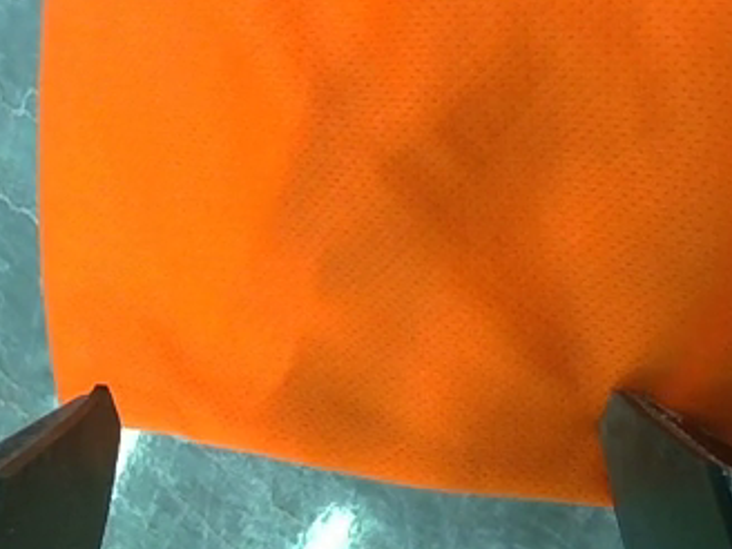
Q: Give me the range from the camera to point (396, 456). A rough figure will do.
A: It's roughly 16 cm from the lens.
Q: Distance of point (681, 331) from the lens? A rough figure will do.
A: The depth is 13 cm.
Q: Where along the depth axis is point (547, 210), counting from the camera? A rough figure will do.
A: Approximately 14 cm.
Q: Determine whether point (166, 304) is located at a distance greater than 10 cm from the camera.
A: Yes.
